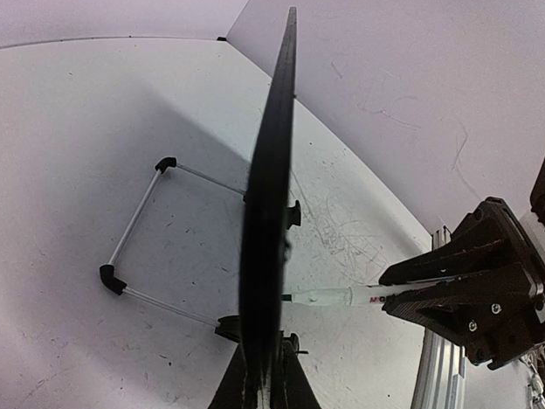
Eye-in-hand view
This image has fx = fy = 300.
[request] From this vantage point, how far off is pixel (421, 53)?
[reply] Looks like 20.8 in.
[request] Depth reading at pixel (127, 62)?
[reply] Somewhere near 15.2 in.
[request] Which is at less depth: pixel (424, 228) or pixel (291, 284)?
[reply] Pixel (291, 284), by the look of it.
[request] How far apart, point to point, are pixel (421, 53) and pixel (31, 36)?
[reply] Roughly 28.8 in.
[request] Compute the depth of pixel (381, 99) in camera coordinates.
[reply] Roughly 23.9 in.
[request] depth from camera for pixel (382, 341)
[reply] 12.8 in, roughly.
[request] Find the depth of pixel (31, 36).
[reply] It's 11.8 in away.
